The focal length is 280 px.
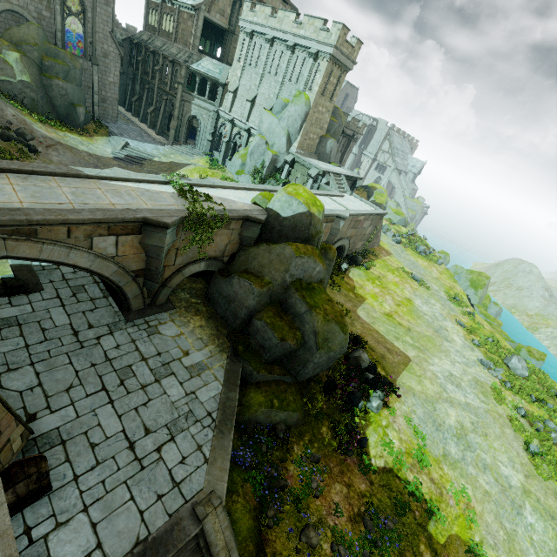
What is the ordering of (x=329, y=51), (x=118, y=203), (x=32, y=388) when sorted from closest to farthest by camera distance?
(x=32, y=388) < (x=118, y=203) < (x=329, y=51)

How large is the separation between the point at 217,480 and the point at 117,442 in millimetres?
3323

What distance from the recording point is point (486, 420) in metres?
15.6

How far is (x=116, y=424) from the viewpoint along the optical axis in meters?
9.05

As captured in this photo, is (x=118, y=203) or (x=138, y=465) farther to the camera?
(x=118, y=203)

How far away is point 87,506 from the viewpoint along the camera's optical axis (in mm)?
7328

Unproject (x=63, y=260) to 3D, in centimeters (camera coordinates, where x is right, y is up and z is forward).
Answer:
(-710, 59, 921)

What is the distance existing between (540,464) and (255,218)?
19.3 metres

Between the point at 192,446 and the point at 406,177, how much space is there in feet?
243

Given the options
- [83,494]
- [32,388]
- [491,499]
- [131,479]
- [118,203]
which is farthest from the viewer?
[491,499]

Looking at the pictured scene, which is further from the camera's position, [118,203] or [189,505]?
[118,203]

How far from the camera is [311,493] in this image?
10516mm

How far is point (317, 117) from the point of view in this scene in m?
28.8

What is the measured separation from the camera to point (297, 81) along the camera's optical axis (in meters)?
28.1

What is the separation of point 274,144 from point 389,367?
23.9 metres

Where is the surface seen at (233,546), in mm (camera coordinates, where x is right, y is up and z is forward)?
(-1314, -7871, 8164)

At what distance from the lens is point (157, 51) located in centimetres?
3584

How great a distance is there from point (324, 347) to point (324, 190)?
19.5 m

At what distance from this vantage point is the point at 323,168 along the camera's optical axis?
1072 inches

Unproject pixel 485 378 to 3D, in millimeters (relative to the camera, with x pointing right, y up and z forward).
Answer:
(14148, -6821, 19062)

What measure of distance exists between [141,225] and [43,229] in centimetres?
291

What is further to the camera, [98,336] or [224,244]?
[224,244]

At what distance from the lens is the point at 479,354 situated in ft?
70.3
